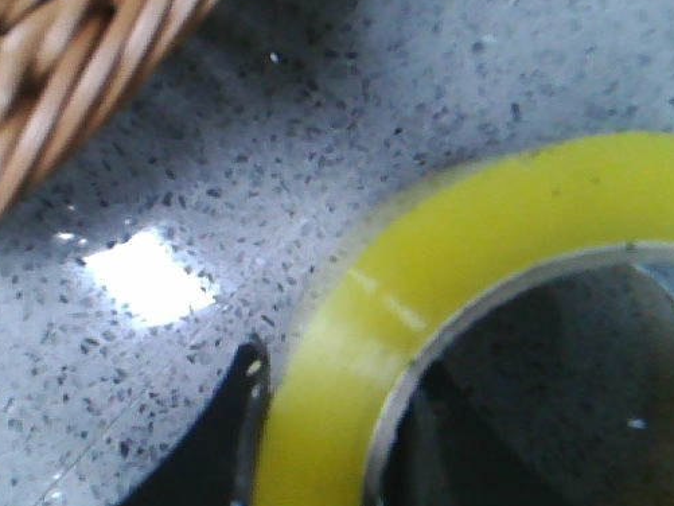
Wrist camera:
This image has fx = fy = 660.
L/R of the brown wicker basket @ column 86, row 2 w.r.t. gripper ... left
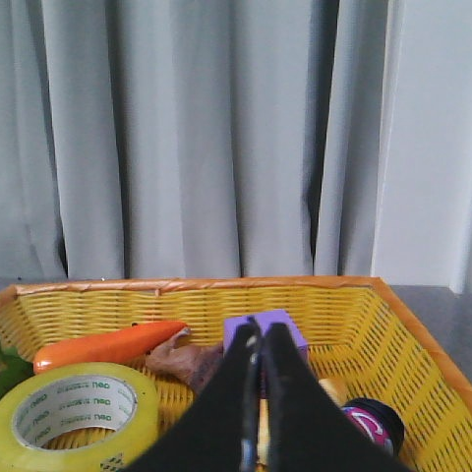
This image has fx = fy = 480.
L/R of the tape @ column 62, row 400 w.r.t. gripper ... left
